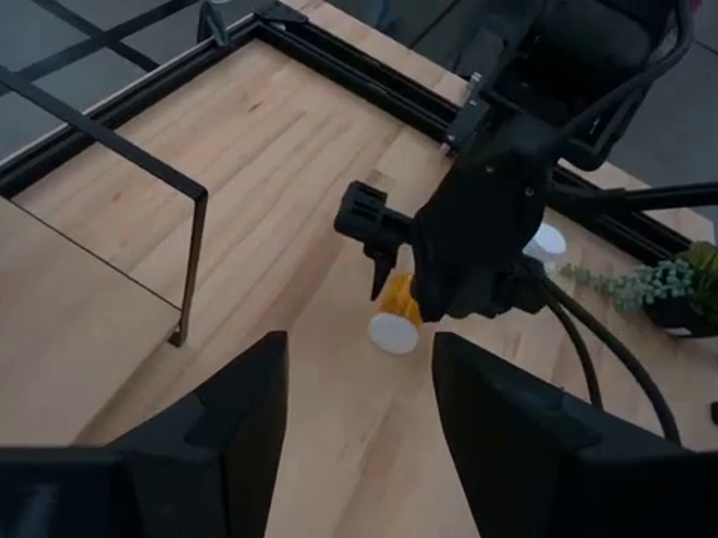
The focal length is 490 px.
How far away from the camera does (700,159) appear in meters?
2.676

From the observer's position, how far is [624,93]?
26.8 centimetres

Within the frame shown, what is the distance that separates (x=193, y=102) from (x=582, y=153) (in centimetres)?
44.5

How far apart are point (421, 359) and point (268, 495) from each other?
38.9cm

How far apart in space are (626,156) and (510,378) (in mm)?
2743

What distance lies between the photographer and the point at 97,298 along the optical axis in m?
0.343

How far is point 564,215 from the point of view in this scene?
0.673 meters

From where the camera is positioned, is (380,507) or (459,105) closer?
(380,507)

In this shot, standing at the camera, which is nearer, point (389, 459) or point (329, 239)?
point (389, 459)

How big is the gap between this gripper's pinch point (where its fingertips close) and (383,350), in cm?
35.2

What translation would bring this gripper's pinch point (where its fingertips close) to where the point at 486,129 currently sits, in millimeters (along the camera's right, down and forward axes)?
(75, -105, 190)

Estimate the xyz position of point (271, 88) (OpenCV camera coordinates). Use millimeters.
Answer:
(-115, -234, 623)

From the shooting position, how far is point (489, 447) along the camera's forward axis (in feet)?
0.262

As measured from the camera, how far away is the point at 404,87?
2.289ft

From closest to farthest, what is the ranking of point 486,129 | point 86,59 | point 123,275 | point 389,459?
point 486,129 < point 123,275 < point 389,459 < point 86,59

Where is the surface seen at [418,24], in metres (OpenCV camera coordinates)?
(0.293, -1.238, 2.483)

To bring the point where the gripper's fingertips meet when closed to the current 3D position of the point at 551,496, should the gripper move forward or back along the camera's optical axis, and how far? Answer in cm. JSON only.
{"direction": "back", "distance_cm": 4.5}

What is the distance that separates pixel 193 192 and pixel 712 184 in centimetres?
59.6

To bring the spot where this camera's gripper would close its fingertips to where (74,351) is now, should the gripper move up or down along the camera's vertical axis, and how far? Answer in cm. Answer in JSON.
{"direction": "down", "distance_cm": 3.7}

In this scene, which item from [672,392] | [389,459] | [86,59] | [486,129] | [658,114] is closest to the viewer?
[486,129]

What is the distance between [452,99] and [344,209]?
1.466ft

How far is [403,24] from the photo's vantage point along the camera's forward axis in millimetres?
2433

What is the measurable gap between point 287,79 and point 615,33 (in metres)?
0.462

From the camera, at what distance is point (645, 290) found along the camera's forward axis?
1.912 feet

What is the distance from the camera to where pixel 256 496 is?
0.249 ft

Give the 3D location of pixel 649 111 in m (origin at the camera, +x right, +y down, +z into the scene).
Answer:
(1.609, -0.877, 2.813)
